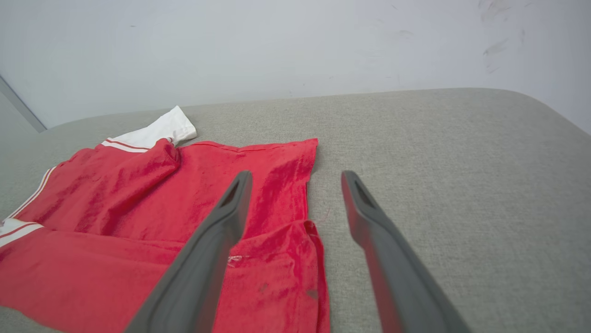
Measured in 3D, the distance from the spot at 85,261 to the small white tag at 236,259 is 6 in.
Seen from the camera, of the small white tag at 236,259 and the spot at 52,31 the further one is the spot at 52,31.
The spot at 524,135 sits 11 in from the camera.
